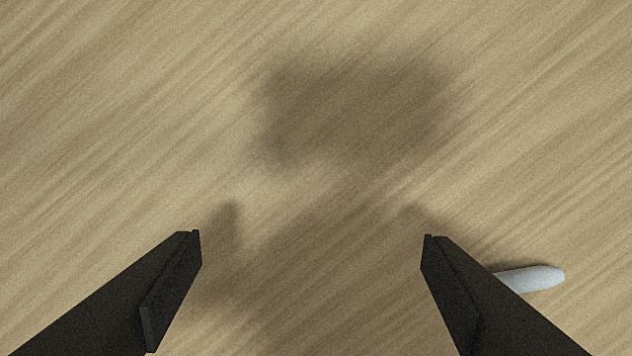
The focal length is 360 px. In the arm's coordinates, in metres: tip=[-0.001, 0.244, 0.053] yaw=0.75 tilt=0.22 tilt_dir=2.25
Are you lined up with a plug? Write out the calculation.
Plug: at (531, 278)
Going straight down, the gripper lands at: (311, 213)
Error right in the image ≈ 0.093 m
Error up in the image ≈ -0.024 m
Image right, in the arm's axes = (cos(yaw), sin(yaw)) = (cos(0.75), sin(0.75)) = (0.732, 0.682)
Image up, in the arm's axes = (-sin(yaw), cos(yaw)) = (-0.682, 0.732)
Move = error right × image right + error up × image up = 0.093 × (0.732, 0.682) + (-0.024) × (-0.682, 0.732) = (0.084, 0.046) m
Target = tip + move = (-0.001, 0.244) + (0.084, 0.046) = (0.083, 0.290) m
Length of the move = √(0.084² + 0.046²) = 0.096 m
Lined up (within 0.02 m)? 0.096 ≥ 0.02, so no
